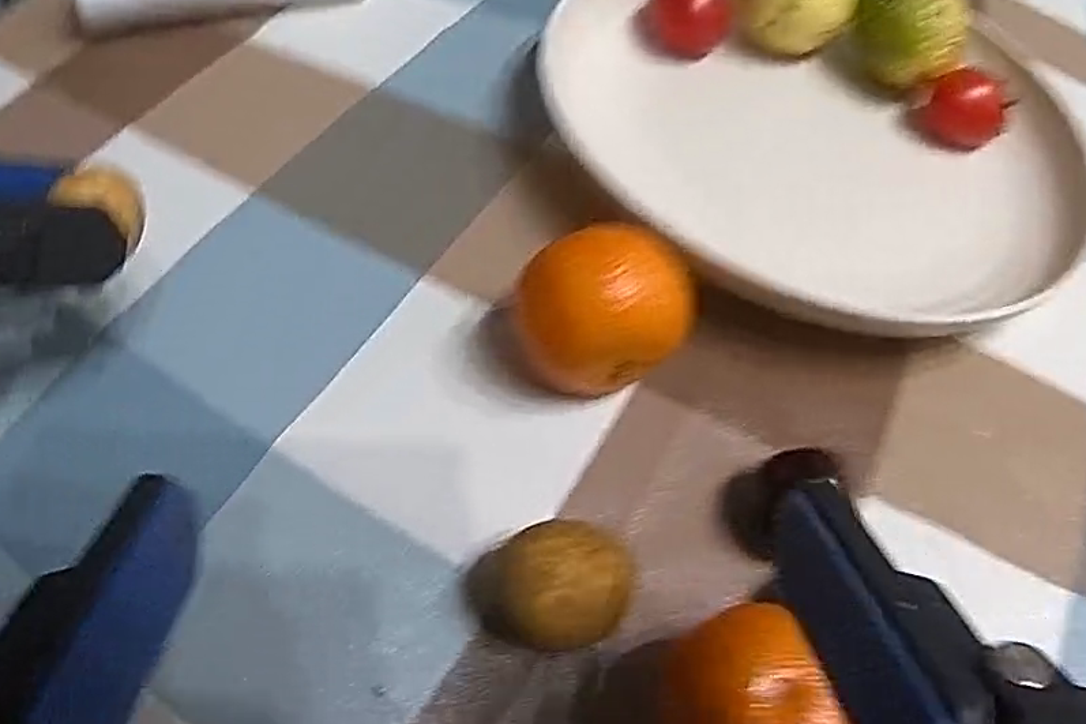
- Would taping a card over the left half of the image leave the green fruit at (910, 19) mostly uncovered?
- yes
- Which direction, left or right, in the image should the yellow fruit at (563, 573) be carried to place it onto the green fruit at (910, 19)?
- right
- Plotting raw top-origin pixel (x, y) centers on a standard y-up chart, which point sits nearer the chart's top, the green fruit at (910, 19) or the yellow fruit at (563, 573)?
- the yellow fruit
